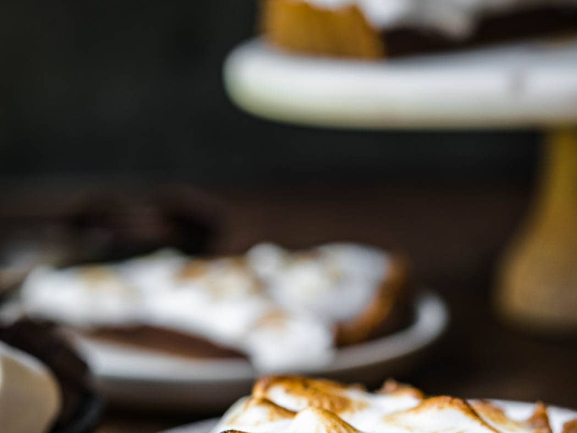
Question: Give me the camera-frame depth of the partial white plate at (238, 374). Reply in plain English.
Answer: It's about 69.5 centimetres away.

